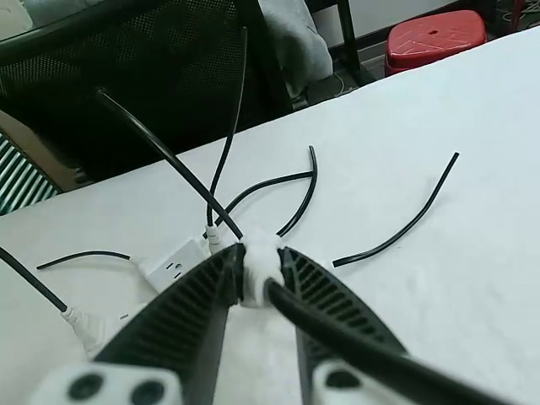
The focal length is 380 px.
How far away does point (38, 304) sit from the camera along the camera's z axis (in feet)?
1.148

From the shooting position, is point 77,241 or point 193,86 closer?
point 77,241

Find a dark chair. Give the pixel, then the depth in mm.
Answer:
[127, 76], 508 mm

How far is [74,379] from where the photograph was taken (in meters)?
0.070

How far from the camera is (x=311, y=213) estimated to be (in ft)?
1.068

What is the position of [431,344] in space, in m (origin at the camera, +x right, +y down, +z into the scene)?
(0.089, 0.082, 0.222)

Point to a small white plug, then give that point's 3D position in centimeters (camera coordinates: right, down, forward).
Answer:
(255, 288), at (-0.7, 2.7, 11.8)

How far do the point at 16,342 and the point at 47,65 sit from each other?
1.095 ft

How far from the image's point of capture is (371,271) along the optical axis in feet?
0.880

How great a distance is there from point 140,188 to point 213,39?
22.8cm

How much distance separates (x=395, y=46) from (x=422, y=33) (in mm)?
86

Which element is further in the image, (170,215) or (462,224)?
(170,215)

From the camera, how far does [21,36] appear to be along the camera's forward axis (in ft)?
1.462

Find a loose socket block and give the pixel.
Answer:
(173, 266)

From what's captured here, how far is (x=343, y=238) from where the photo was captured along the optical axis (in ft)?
0.972

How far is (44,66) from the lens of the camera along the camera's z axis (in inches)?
18.65

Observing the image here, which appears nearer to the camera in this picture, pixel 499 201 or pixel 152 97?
pixel 499 201

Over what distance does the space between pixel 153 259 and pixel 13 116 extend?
16.26 inches

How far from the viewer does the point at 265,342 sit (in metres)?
0.254

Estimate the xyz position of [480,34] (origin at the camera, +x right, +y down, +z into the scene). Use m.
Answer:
(0.508, -0.425, 0.960)
